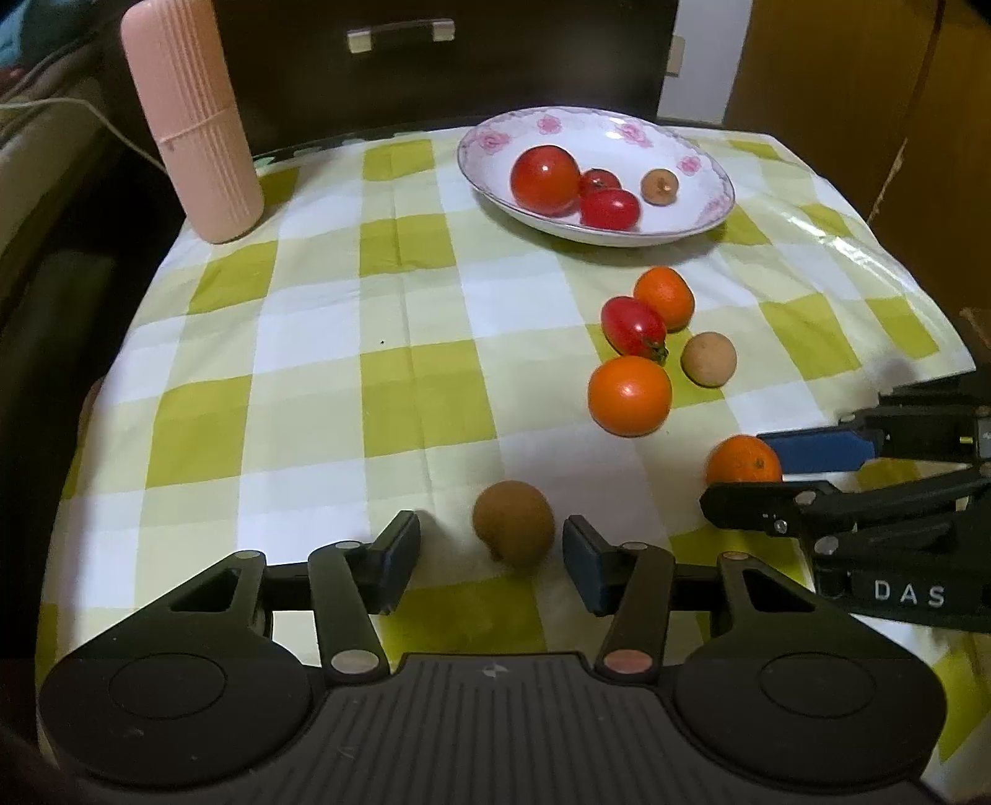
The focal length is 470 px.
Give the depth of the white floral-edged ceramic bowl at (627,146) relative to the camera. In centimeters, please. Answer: 31.0 cm
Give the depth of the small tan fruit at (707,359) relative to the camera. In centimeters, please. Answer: 19.6 cm
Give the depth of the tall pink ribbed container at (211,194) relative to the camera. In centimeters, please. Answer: 23.4 cm
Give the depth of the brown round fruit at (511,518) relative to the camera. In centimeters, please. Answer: 14.8 cm
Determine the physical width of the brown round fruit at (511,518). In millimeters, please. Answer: 25 mm
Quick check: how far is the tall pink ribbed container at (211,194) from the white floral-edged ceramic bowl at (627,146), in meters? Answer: 0.307 m
